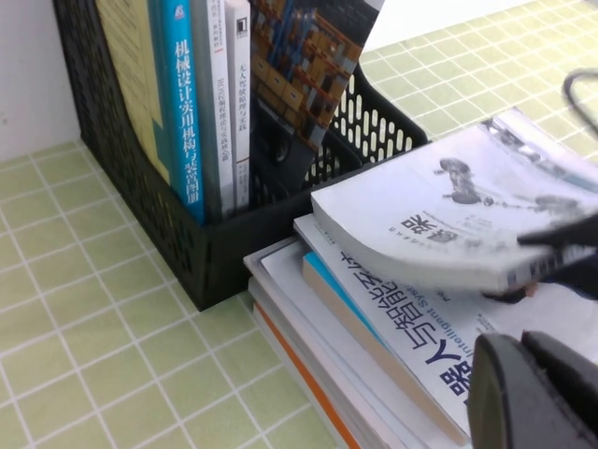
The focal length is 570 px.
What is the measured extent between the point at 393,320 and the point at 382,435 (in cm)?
8.1

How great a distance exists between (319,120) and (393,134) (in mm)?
140

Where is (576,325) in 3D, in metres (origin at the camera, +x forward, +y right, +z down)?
(0.425, 0.205, 0.072)

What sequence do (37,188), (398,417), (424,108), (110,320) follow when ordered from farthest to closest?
(424,108), (37,188), (110,320), (398,417)

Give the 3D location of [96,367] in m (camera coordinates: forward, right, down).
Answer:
(0.458, -0.163, 0.110)

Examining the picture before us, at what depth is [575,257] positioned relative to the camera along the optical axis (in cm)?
35.7

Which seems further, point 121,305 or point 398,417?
point 121,305

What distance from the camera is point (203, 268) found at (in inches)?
18.12

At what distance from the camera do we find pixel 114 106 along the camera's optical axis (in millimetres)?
482

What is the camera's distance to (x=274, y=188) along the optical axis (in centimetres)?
49.1

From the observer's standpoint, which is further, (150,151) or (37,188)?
(37,188)

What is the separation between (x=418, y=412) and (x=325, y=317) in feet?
0.320

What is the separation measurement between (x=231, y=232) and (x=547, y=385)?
36.0 cm

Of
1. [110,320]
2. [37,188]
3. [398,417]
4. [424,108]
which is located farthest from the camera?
[424,108]

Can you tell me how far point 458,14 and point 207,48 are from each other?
2.220 feet

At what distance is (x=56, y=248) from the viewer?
20.84 inches

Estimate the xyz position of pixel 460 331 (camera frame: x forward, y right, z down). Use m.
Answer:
(0.416, 0.116, 0.075)

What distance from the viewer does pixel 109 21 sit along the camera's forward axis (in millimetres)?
404

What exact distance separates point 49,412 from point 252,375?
156 millimetres

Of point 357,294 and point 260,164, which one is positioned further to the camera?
point 260,164

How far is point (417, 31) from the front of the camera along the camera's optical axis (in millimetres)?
882

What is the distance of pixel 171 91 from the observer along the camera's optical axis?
14.45 inches

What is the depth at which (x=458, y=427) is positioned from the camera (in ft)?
1.217
